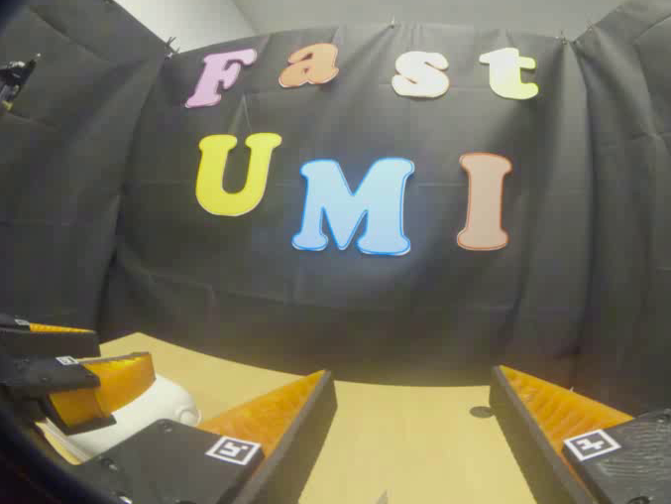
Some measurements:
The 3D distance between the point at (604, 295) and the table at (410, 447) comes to 0.715 m.
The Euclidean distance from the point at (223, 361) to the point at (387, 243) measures 0.657 m.
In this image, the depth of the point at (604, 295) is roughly 0.659 m.
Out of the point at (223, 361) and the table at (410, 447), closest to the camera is the table at (410, 447).
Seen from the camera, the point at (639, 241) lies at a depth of 0.545 m.
